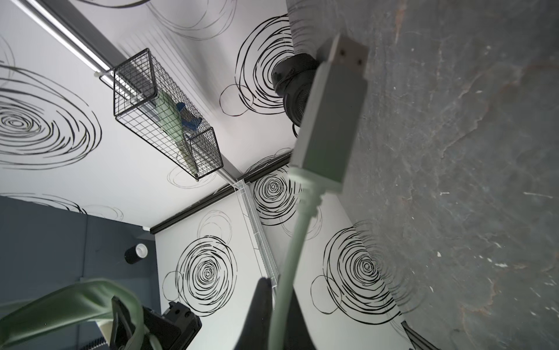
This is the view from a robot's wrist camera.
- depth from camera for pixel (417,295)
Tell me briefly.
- 426mm from the camera.
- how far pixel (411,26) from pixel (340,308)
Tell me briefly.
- About 826mm, straight-line.
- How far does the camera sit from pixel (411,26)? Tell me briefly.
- Roughly 168mm from the viewpoint.
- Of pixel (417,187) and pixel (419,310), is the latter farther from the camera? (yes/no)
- Yes
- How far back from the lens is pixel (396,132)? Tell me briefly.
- Pixel (396,132) sits about 254mm away.
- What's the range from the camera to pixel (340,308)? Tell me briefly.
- 730mm.
